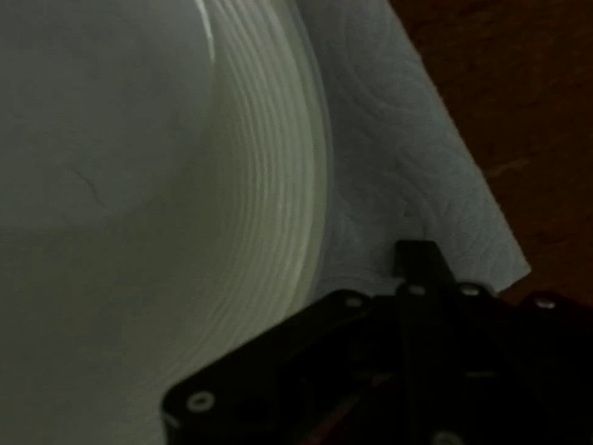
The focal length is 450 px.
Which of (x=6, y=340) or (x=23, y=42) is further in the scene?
(x=6, y=340)

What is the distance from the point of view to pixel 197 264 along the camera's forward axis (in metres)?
0.160

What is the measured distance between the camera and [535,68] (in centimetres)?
15.4

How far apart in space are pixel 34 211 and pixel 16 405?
0.069m

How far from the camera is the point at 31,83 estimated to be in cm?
14.9

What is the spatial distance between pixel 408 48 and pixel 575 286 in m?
0.115

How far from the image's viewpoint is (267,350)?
10.1 centimetres

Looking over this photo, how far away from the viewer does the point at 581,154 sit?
0.162 meters

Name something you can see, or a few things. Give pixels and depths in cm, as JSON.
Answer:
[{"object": "towel", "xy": [391, 143], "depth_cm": 15.5}, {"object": "plate", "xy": [88, 123], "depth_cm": 15.4}]

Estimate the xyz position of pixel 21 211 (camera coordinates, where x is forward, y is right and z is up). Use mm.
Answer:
(161, -92, 4)

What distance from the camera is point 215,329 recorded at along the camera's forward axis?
0.155 m

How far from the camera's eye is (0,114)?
151 mm

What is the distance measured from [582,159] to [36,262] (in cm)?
20.1

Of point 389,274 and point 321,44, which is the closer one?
point 321,44

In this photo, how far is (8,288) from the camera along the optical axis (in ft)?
0.551

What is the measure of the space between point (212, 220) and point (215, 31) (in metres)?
0.060

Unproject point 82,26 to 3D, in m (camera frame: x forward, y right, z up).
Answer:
(0.146, -0.066, 0.061)
